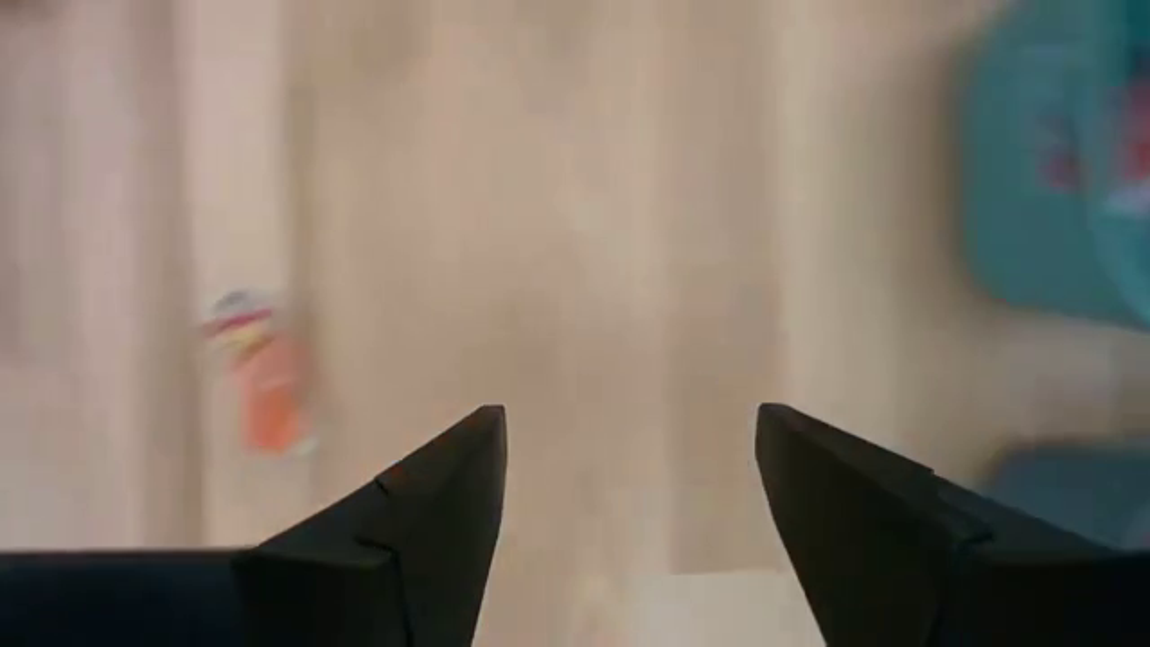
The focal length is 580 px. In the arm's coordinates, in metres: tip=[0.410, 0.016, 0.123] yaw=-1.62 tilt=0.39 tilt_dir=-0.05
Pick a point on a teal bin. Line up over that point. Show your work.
Teal bin: at (1055, 110)
Going straight down, the gripper lands at: (602, 383)
Error right in the picture: about 0.139 m
Error up in the picture: about 0.089 m
Picture right, in the arm's axes = (cos(yaw), sin(yaw)) = (cos(-1.62), sin(-1.62)) = (-0.049, -0.999)
Picture up, in the arm's axes = (-sin(yaw), cos(yaw)) = (0.999, -0.049)
Move = error right * picture right + error up * picture up = 0.139 * (-0.049, -0.999) + 0.089 * (0.999, -0.049) = (0.082, -0.143) m
Target = tip + move = (0.410, 0.016) + (0.082, -0.143) = (0.492, -0.127) m
Length of the move = sqrt(0.082^2 + (-0.143)^2) = 0.165 m
Lined up already (within 0.02 m)? 0.165 >= 0.02, so no
